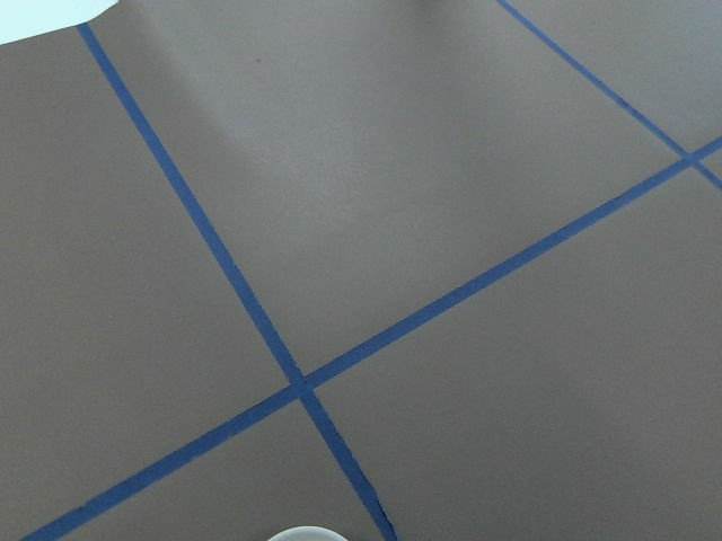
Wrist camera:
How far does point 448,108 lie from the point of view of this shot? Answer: 46.9 centimetres.
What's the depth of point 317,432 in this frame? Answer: 31.3 centimetres.
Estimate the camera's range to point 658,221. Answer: 42.6 centimetres.
